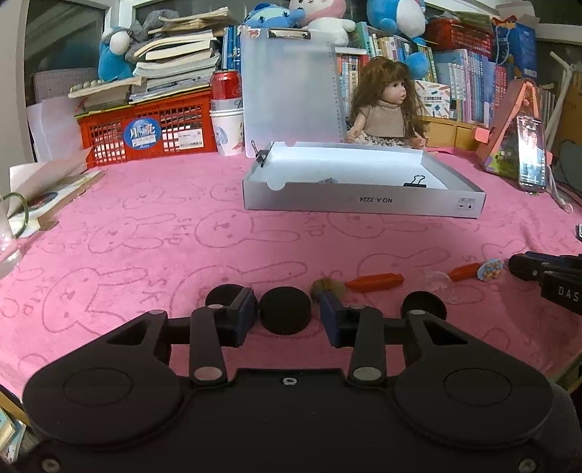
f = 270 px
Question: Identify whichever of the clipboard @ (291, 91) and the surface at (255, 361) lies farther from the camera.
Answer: the clipboard @ (291, 91)

